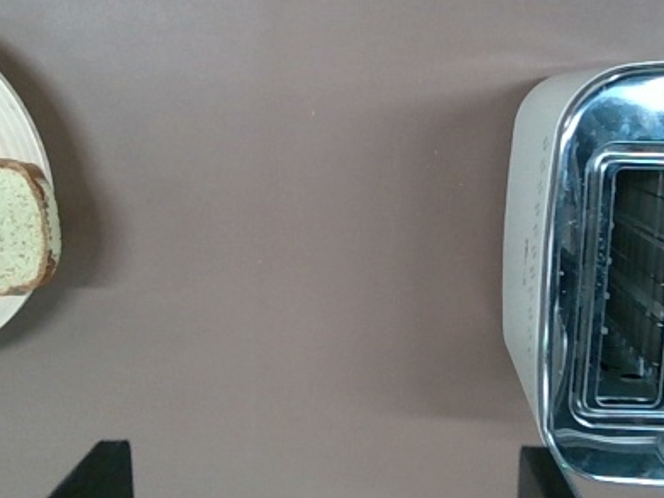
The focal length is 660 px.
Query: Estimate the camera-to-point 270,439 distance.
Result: Looks like 608 millimeters.
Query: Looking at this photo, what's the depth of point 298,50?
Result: Around 527 millimeters.
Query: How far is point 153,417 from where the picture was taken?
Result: The depth is 616 millimeters.
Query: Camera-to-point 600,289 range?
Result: Around 359 millimeters.
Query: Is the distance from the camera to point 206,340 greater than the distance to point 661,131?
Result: Yes.
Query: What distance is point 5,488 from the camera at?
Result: Its depth is about 650 millimeters.
